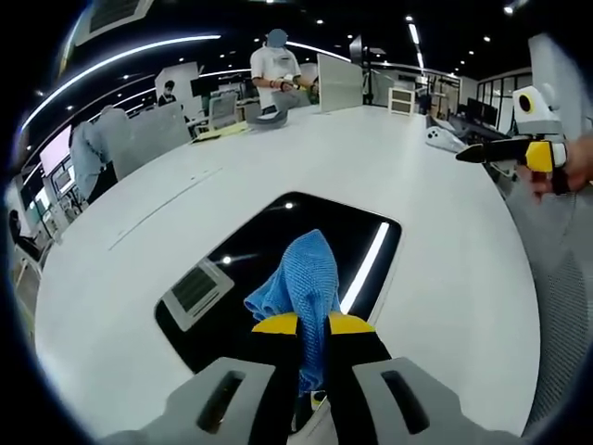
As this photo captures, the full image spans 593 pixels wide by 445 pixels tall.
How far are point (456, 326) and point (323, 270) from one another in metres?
0.12

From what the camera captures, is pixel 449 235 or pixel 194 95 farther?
pixel 194 95

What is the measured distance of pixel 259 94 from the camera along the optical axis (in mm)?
1312

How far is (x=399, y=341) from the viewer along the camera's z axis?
11.2cm

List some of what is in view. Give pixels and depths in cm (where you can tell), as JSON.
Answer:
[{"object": "white bench", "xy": [445, 287], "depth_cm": 13.9}, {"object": "mirror", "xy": [269, 269]}, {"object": "blue cleaning cloth", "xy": [301, 283], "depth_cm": 11.5}]

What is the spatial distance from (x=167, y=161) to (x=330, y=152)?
0.59 m

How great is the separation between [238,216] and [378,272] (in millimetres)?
180

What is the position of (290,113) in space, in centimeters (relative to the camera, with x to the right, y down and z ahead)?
(-10.4, -68.0, 103.4)

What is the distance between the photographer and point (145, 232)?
23.2 centimetres

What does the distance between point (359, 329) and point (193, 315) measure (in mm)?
132

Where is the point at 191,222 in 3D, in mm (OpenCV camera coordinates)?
(-163, -5, 239)

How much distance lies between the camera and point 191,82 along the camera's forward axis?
7.935ft

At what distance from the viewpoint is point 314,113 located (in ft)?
3.18

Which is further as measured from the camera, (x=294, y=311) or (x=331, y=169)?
(x=331, y=169)

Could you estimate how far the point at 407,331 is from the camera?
0.383 ft

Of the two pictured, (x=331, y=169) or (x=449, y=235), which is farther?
(x=331, y=169)

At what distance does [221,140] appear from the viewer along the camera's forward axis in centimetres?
63.9

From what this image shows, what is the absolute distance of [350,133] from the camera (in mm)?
549
